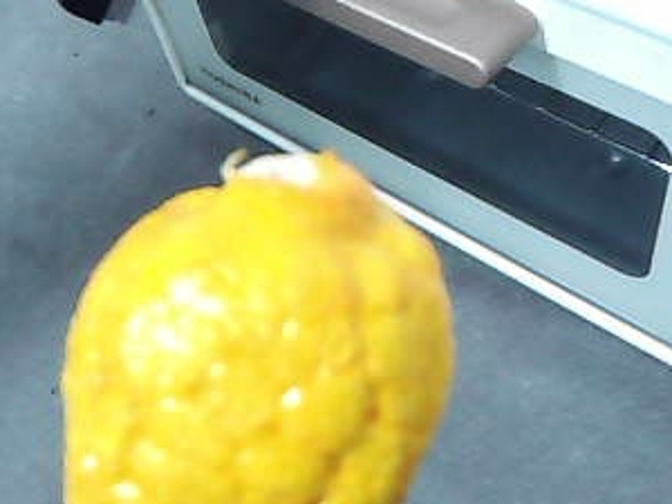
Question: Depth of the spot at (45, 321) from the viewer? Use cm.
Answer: 50 cm

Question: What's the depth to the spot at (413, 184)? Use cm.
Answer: 45 cm

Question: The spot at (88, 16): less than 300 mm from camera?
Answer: No

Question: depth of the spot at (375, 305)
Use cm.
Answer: 9 cm

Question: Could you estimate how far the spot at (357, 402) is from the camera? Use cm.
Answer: 9 cm

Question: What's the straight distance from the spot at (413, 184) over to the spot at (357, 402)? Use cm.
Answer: 37 cm

